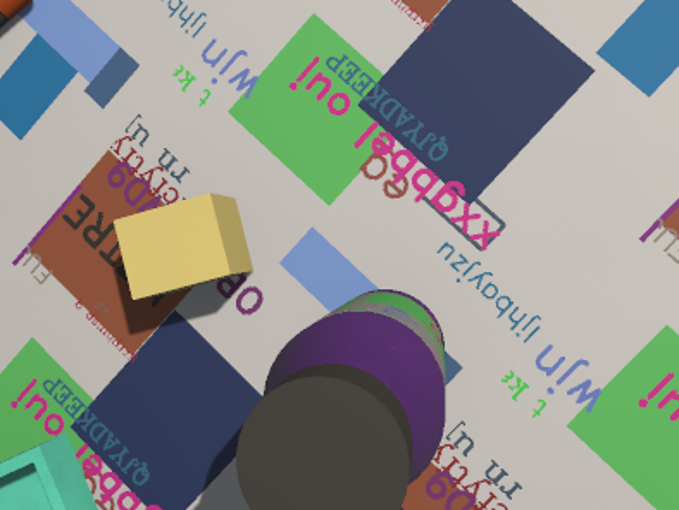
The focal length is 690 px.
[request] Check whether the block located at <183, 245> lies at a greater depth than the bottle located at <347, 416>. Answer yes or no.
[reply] yes
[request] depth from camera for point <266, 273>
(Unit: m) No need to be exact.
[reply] 0.26 meters
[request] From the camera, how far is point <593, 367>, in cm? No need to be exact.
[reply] 24 centimeters
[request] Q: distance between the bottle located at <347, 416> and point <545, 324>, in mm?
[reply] 142 millimeters
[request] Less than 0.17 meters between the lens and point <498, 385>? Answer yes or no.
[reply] no
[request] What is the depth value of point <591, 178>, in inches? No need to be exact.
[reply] 9 inches
